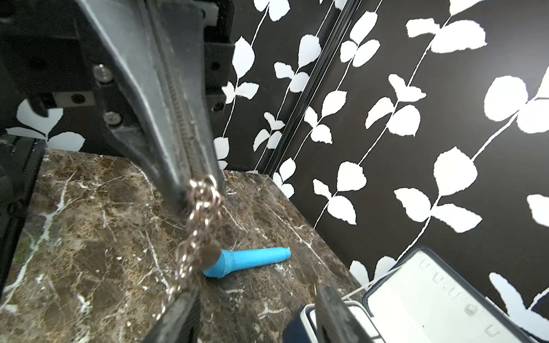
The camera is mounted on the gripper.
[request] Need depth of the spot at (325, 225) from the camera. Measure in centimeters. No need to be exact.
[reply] I'd say 77 centimeters.
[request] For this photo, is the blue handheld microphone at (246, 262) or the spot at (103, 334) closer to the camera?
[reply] Should be the spot at (103, 334).
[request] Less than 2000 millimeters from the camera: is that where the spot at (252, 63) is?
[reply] yes
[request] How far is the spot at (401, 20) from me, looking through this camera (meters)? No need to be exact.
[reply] The spot at (401, 20) sits about 0.67 meters away.
